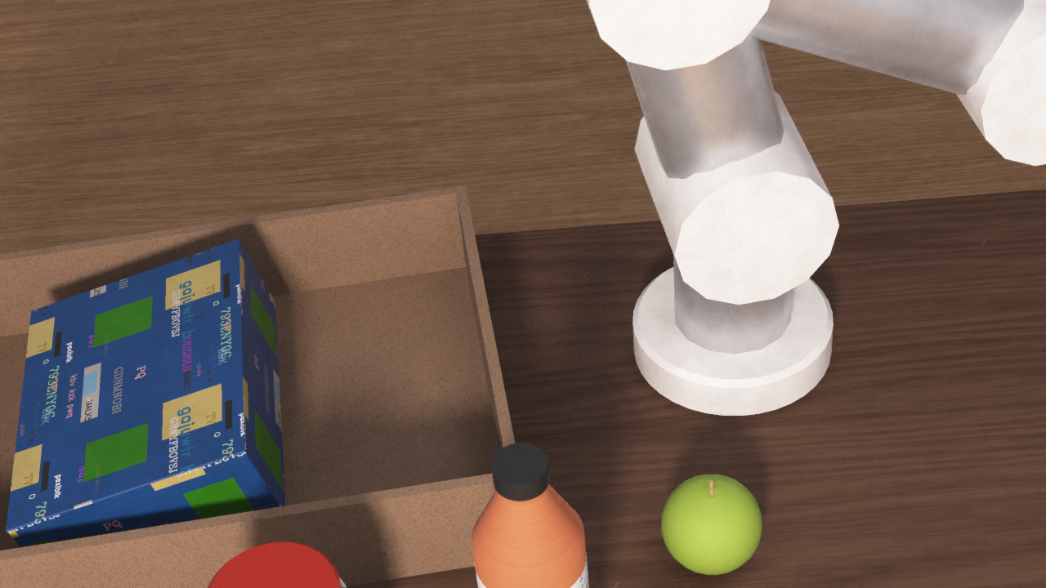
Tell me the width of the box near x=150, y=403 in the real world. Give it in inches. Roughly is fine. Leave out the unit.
7
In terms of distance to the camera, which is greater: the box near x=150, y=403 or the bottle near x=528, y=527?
box
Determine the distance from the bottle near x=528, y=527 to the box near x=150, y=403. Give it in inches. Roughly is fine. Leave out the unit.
13
